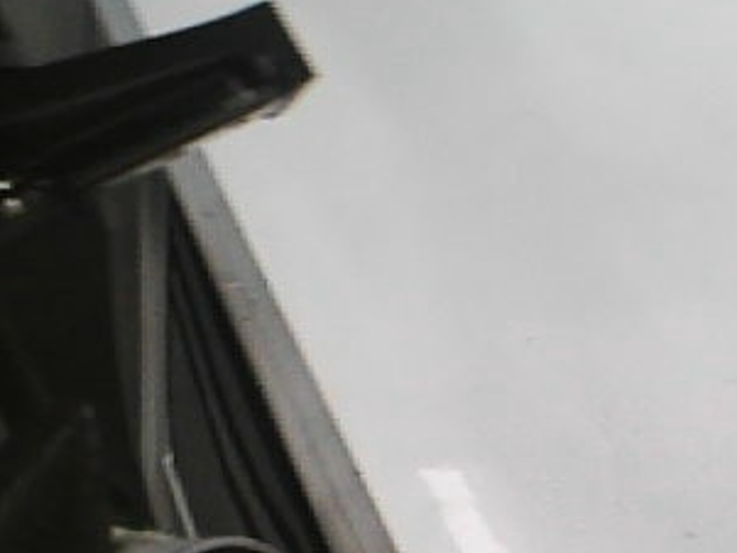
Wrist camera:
[request] Kindly provide the distance between point 15,297 and point 574,94. (Unit: centimeters) Round it.
[reply] 32 centimetres
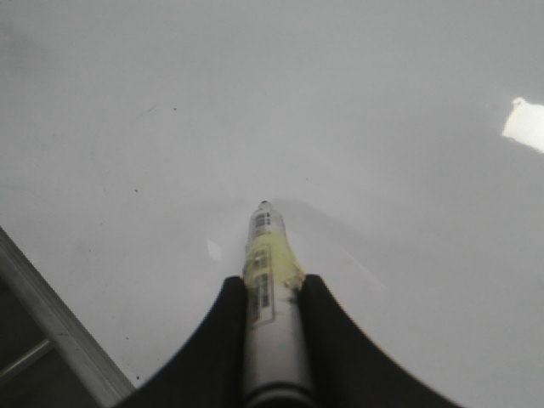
[request] Kindly provide the distance between point 399,17 and point 526,224. (Unit: centimeters) Round it.
[reply] 12 centimetres
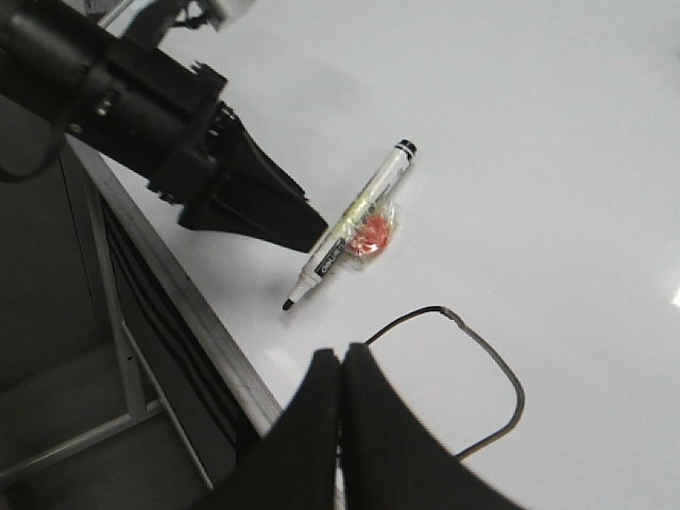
[request] Kindly provide the distance between point 317,98 and point 74,318. (Unit: centimeters) Round it.
[reply] 98 centimetres
